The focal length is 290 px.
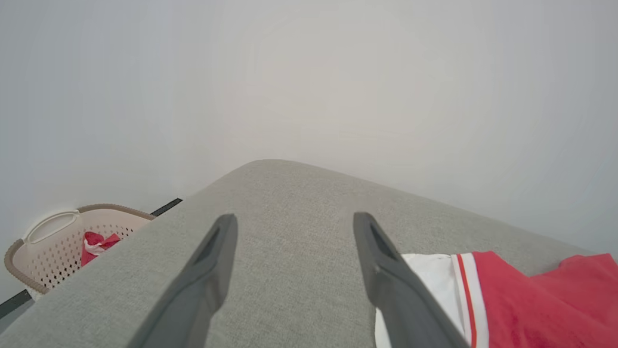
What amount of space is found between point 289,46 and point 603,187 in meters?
0.679

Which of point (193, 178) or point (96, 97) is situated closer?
point (96, 97)

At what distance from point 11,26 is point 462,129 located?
796 mm

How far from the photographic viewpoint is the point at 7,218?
18.83 inches

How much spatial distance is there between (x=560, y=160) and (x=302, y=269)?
1.886 ft

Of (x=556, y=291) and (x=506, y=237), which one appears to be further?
(x=506, y=237)

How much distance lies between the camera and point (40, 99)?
18.85 inches

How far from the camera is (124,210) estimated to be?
68.2cm

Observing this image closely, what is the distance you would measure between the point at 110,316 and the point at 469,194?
0.652 m

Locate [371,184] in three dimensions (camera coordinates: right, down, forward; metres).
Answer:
(0.091, 0.015, 0.436)

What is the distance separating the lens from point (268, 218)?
33.8 centimetres

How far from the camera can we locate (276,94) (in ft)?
2.194

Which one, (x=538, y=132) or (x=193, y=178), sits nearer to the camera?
(x=538, y=132)

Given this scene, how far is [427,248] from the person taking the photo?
315 millimetres

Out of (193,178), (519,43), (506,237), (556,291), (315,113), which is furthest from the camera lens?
(193,178)

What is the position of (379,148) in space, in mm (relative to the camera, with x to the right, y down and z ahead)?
(155, -55, 651)

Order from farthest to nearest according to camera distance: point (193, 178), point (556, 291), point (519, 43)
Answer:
point (193, 178)
point (519, 43)
point (556, 291)

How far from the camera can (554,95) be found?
1.685 ft

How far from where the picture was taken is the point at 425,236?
33.4cm

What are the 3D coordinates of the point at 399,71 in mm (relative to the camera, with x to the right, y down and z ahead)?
(176, -200, 571)

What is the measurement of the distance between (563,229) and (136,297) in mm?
770

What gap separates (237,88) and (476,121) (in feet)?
1.720

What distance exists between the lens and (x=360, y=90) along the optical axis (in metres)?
0.609
